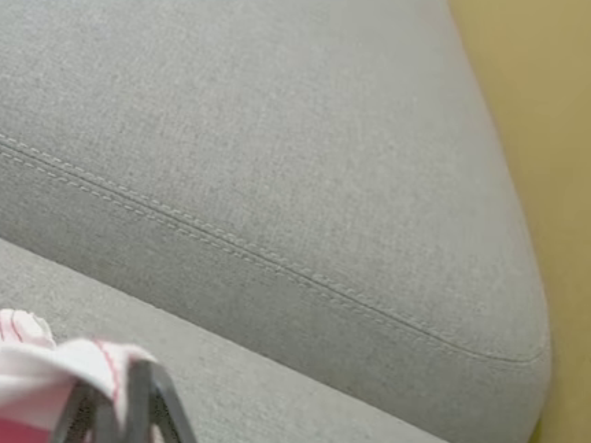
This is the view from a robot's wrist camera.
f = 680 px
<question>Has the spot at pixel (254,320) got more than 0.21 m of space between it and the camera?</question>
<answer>yep</answer>
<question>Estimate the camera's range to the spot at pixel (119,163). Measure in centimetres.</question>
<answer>37.8 cm from the camera.</answer>
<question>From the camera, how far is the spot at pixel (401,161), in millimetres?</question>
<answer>It's 501 mm away.</answer>
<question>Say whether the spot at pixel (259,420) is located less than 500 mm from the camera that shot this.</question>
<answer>yep</answer>
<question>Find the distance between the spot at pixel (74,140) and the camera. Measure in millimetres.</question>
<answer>It's roughly 375 mm from the lens.</answer>
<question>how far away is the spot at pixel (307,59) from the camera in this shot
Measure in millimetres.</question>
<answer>I'd say 558 mm.</answer>
